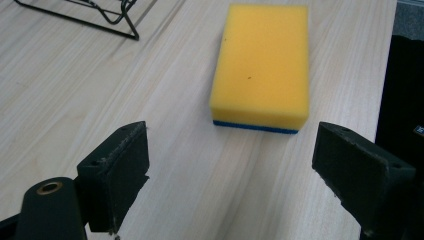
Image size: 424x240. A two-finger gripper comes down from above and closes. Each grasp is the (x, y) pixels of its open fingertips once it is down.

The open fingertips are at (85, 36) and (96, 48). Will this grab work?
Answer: No

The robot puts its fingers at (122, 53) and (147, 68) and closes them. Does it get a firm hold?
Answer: No

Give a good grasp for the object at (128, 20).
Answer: [[118, 40], [142, 25]]

